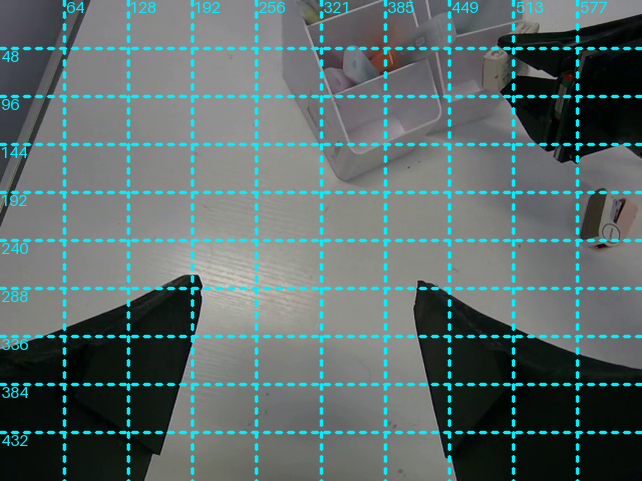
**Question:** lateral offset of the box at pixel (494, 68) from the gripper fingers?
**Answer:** 0.144 metres right

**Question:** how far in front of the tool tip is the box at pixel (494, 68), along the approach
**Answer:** 0.229 metres

